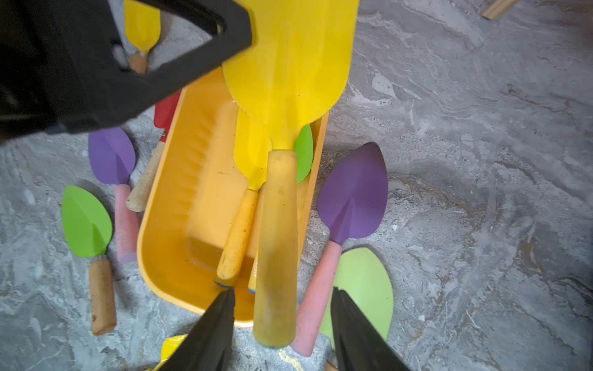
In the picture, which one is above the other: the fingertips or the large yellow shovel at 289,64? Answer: the large yellow shovel at 289,64
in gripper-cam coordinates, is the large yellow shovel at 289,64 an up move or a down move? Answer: up
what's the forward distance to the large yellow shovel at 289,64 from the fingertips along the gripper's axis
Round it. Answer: 7 cm
